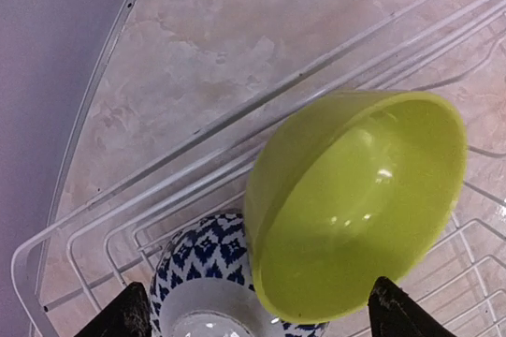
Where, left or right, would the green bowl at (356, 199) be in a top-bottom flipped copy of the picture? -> right
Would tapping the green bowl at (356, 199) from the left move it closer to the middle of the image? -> no
